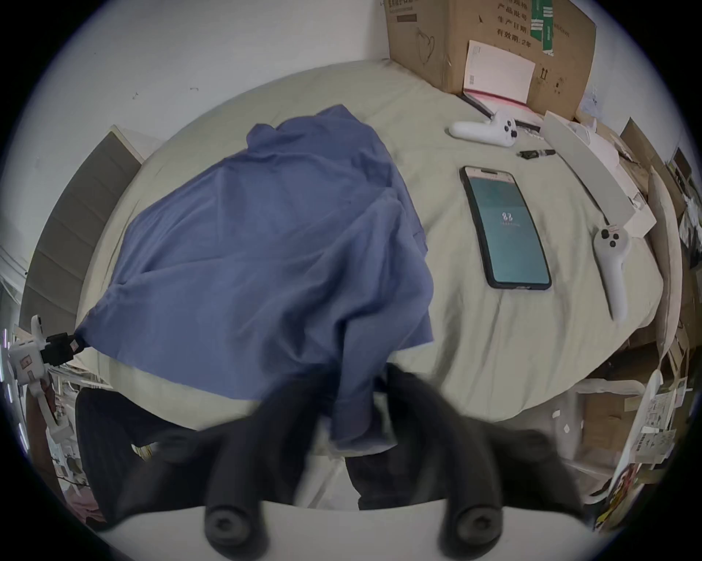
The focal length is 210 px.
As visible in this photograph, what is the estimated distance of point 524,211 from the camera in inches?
7.04

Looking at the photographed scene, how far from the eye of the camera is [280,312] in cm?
16.4

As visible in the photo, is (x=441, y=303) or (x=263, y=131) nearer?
(x=441, y=303)

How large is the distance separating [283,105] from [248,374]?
22.50 inches

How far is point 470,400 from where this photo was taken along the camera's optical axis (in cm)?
12.9

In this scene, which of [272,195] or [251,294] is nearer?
[251,294]

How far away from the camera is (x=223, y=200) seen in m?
0.239

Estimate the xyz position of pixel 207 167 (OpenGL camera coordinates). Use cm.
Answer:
(-29.4, 23.3, -31.7)

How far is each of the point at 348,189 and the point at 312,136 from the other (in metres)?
0.122

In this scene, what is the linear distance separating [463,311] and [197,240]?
31.6 centimetres

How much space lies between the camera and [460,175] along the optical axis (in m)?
0.214

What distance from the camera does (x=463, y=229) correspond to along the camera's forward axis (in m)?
0.187

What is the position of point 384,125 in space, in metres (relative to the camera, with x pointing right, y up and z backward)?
(0.054, 0.250, -0.270)

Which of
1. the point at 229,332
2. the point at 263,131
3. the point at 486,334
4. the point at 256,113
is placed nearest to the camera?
the point at 486,334

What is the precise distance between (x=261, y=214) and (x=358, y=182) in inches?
4.67

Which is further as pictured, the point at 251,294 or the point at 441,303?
the point at 251,294

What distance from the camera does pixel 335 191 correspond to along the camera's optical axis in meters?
0.217

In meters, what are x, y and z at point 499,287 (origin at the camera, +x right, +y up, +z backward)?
(0.135, -0.006, -0.157)

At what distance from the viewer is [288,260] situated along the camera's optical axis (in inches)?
7.64

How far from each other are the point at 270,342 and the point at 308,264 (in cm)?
7.7

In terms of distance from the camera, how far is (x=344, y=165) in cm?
22.6

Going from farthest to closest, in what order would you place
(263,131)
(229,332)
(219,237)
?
(263,131), (219,237), (229,332)

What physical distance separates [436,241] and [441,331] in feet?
0.278
